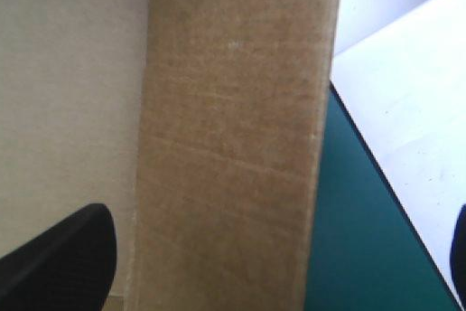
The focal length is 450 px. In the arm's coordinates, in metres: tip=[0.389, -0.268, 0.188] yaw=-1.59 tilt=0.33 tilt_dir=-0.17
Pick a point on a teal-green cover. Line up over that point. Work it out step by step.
Teal-green cover: at (379, 299)
Spot straight below the gripper: (268, 169)
Error right in the picture ≈ 0.062 m
Error up in the picture ≈ -0.071 m
Picture right, in the arm's axes = (cos(yaw), sin(yaw)) = (cos(-1.59), sin(-1.59)) = (-0.019, -1.000)
Picture up, in the arm's axes = (-sin(yaw), cos(yaw)) = (1.000, -0.019)
Move = error right · picture right + error up · picture up = 0.062 · (-0.019, -1.000) + (-0.071) · (1.000, -0.019) = (-0.072, -0.061) m
Target = tip + move = (0.389, -0.268) + (-0.072, -0.061) = (0.317, -0.329) m
Distance to move = √((-0.072)² + (-0.061)²) = 0.094 m
Lined up to begin with (within 0.02 m)? 0.094 ≥ 0.02, so no
